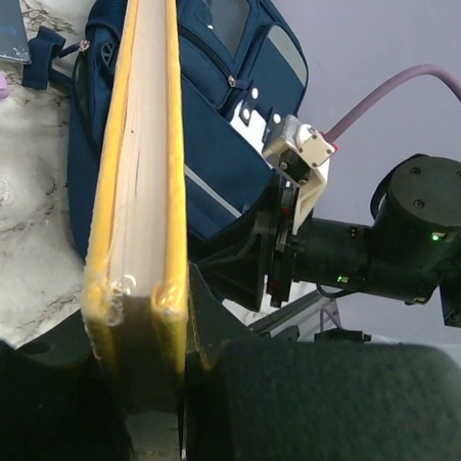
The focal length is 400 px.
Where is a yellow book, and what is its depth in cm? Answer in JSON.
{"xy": [136, 267], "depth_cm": 5.9}
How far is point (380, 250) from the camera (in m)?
0.292
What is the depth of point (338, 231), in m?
0.318
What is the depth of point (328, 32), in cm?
83.3
